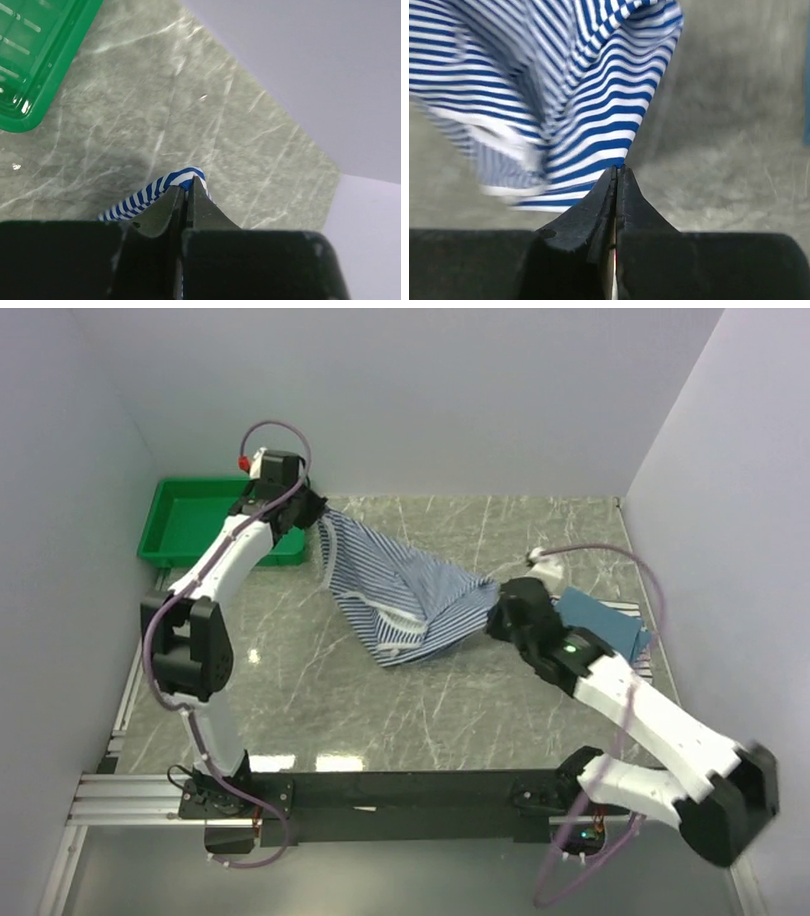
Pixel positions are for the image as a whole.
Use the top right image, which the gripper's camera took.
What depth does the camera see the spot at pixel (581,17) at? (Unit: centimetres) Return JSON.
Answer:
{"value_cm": 22.3}
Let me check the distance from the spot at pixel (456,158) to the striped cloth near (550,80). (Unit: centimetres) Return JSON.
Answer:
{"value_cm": 26.1}
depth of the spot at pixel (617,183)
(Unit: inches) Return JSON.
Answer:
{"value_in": 4.8}
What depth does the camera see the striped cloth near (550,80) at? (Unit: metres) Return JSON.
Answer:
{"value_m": 0.233}
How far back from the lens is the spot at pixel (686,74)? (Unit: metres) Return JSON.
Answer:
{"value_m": 0.315}
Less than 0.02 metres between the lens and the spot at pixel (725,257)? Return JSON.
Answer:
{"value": false}
